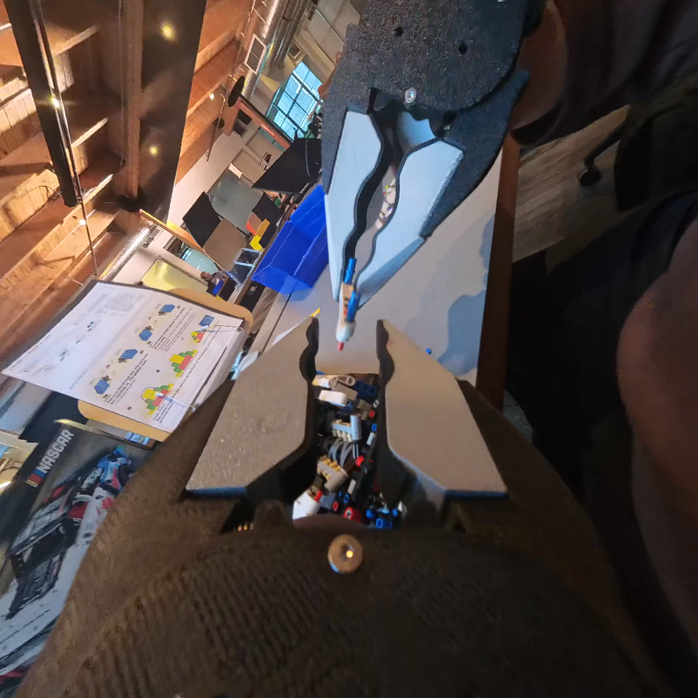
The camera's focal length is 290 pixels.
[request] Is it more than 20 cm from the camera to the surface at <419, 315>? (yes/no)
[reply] Yes.
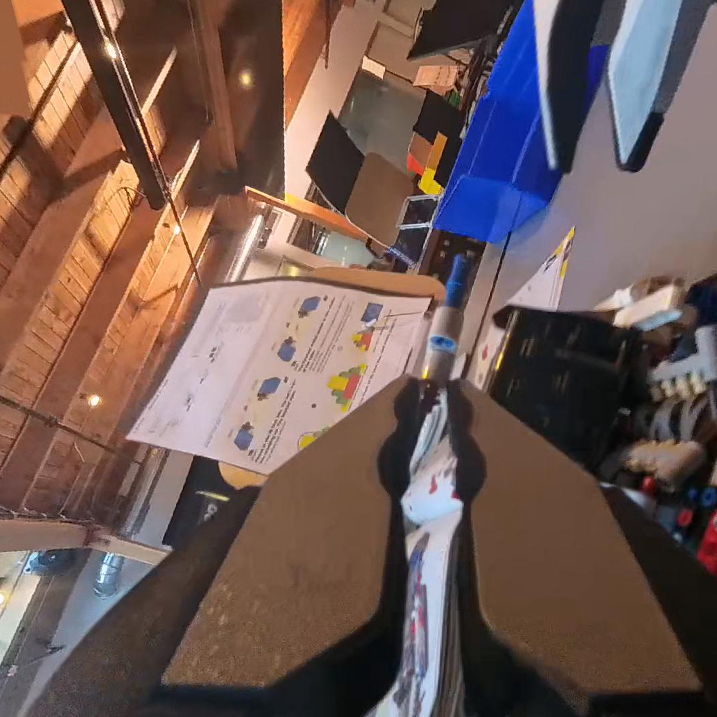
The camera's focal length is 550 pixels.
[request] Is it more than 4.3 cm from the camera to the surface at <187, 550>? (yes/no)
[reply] Yes.
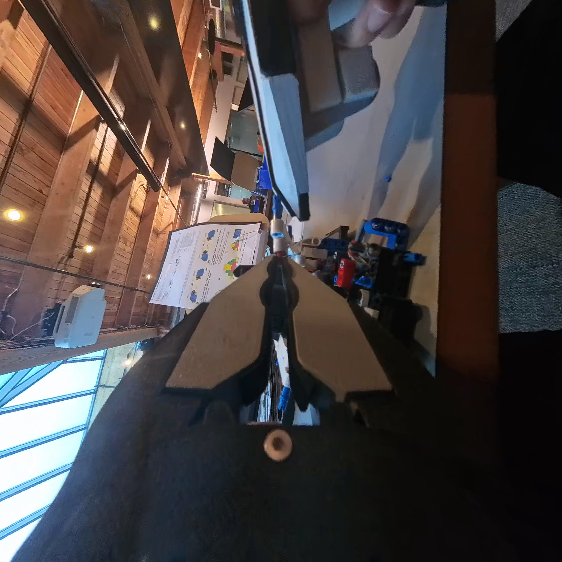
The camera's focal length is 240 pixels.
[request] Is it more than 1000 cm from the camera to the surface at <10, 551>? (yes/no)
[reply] No.
